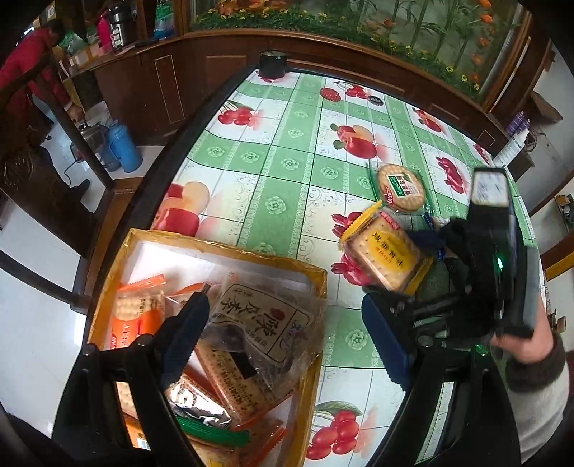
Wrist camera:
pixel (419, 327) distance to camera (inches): 5.4
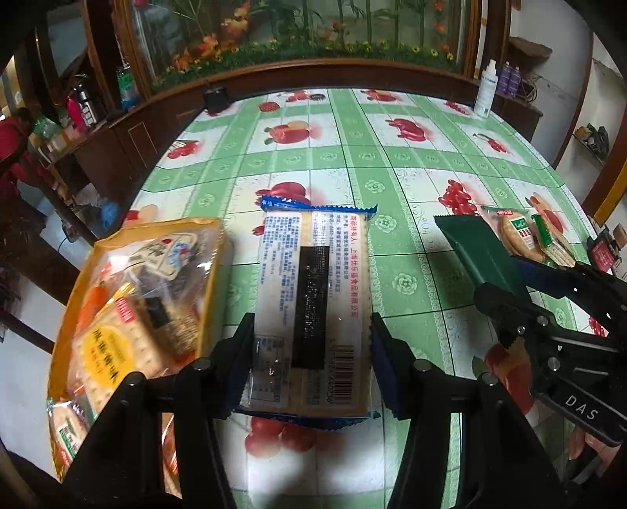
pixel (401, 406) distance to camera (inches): 2.4
